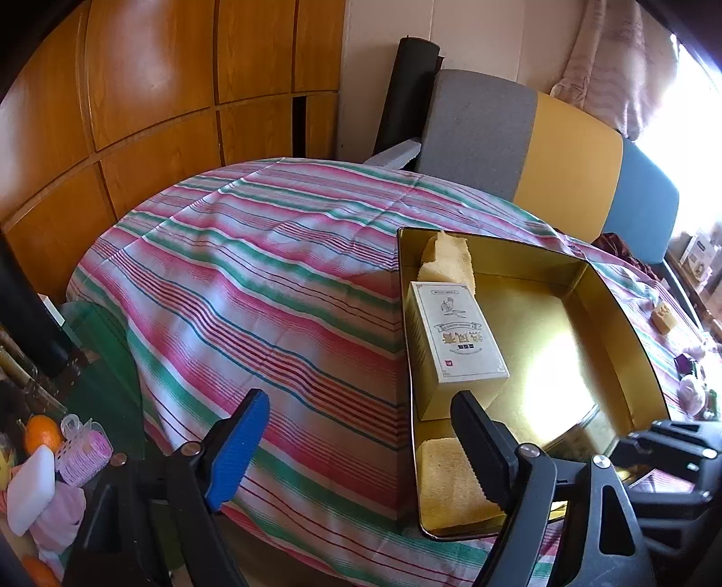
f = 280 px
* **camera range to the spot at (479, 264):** 30.3 cm
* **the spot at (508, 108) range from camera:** 65.5 cm
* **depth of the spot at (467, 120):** 74.4 cm
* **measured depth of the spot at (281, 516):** 13.9 cm
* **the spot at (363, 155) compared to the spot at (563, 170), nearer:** the spot at (563, 170)
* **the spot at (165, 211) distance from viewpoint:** 40.2 cm
